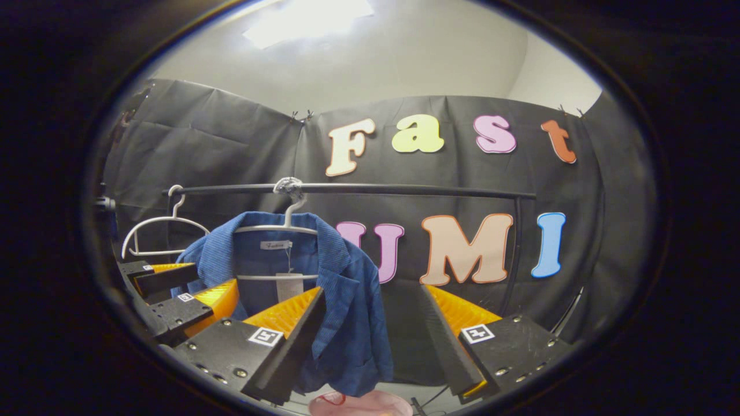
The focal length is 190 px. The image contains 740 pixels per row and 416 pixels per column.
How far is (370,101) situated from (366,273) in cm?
109.1

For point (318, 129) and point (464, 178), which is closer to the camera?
point (464, 178)

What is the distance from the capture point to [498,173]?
0.590 meters

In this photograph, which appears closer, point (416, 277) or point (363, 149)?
point (416, 277)

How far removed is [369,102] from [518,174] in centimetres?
93.1

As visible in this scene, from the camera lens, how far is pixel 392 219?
0.710 metres

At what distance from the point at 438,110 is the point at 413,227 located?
0.677m

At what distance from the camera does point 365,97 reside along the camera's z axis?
1.035 metres

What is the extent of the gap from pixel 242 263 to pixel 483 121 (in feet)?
3.330

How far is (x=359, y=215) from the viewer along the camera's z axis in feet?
2.516

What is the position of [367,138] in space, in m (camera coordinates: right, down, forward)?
(-0.017, -0.421, 0.863)

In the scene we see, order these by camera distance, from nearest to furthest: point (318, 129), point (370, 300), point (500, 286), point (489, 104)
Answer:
point (370, 300)
point (500, 286)
point (489, 104)
point (318, 129)

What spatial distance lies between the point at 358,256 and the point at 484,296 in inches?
22.04

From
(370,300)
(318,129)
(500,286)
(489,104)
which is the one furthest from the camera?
(318,129)

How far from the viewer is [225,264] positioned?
180mm

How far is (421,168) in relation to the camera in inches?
28.28

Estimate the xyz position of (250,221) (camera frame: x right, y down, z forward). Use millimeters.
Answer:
(-188, 15, 243)

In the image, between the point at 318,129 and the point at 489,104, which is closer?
the point at 489,104

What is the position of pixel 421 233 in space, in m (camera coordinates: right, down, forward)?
(0.184, 0.088, 0.655)

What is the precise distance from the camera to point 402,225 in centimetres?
69.0

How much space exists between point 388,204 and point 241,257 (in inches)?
22.88

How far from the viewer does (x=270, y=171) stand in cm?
87.3

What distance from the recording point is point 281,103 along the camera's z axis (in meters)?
1.140
